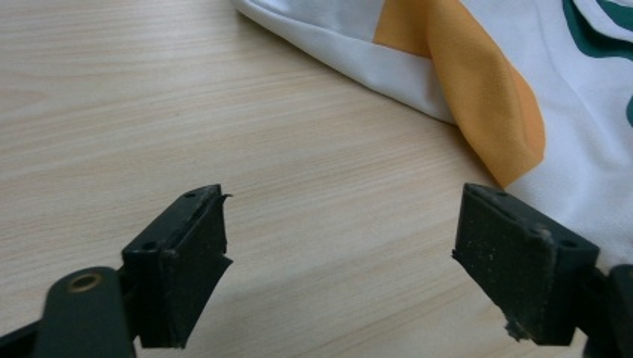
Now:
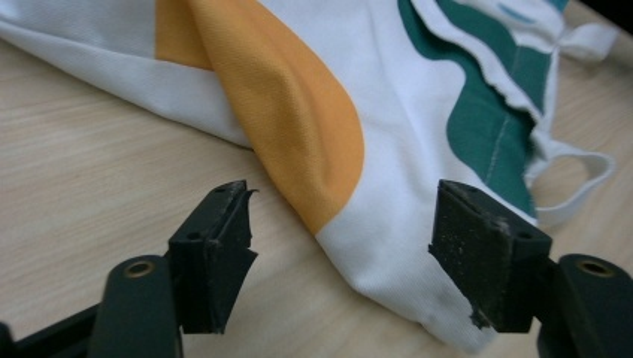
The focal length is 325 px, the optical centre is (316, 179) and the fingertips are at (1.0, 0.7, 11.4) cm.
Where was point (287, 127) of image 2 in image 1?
[492, 96]
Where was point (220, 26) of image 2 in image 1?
[451, 15]
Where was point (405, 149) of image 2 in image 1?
[583, 128]
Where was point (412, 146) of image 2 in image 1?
[590, 126]
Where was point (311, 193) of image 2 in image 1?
[513, 148]
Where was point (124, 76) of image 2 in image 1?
[350, 55]
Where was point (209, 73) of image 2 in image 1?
[412, 56]
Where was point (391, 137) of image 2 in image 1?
[569, 117]
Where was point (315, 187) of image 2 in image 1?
[518, 143]
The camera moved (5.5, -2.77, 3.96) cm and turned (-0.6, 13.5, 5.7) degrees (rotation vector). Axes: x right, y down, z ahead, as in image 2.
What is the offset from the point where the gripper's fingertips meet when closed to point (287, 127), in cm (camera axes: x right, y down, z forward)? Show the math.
Same point in image 1: (492, 96)
Lens distortion: small
Corrected for the turn = (492, 96) rotated by (0.6, -13.5, -5.7) degrees = (395, 88)
Disparity in x = 395 − 287 = 108 px
Pixels from centre = 395 − 316 = 79 px
Depth = (focal length × move right − pixels from centre × move ahead) / disparity = (325 × 5.5 − 79 × 3.96) / 108 = (1787.5 − 312.84) / 108 = 1474.66 / 108 = 13.7 cm
Right of the camera = (x − centre x) × depth / focal length = (287 − 316) × 13.7 / 325 = -1.2 cm
Down from the camera = (y − centre y) × depth / focal length = (127 − 179) × 13.7 / 325 = -2.2 cm
From the fingertips = (right, down, depth) − fingertips = (-1.2, -2.2, 13.7) − (1.0, 0.7, 11.4) = (-2.2, -2.9, 2.3) cm
Between the fingers? no
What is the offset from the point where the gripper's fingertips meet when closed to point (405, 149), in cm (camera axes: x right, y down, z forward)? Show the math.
Same point in image 1: (583, 128)
Lens distortion: small
Corrected for the turn = (583, 128) rotated by (0.6, -13.5, -5.7) degrees = (469, 113)
Disparity in x = 469 − 405 = 64 px
Pixels from centre = 469 − 316 = 153 px
Depth = (focal length × move right − pixels from centre × move ahead) / disparity = (325 × 5.5 − 153 × 3.96) / 64 = (1787.5 − 605.88) / 64 = 1181.62 / 64 = 18.5 cm
Right of the camera = (x − centre x) × depth / focal length = (405 − 316) × 18.5 / 325 = 5.1 cm
Down from the camera = (y − centre y) × depth / focal length = (149 − 179) × 18.5 / 325 = -1.7 cm
From the fingertips = (right, down, depth) − fingertips = (5.1, -1.7, 18.5) − (1.0, 0.7, 11.4) = (4.1, -2.4, 7.1) cm
Between the fingers? no
